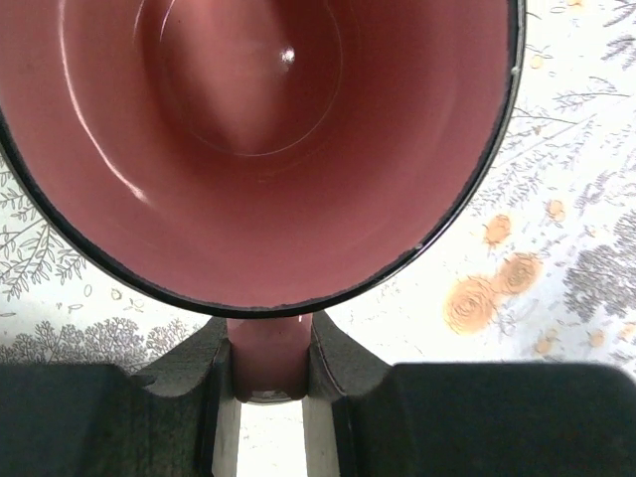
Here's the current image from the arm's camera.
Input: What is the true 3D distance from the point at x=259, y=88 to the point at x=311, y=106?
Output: ~0.6 inches
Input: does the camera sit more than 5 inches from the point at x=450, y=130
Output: No.
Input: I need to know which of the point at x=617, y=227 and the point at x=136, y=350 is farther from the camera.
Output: The point at x=617, y=227, it's more distant.
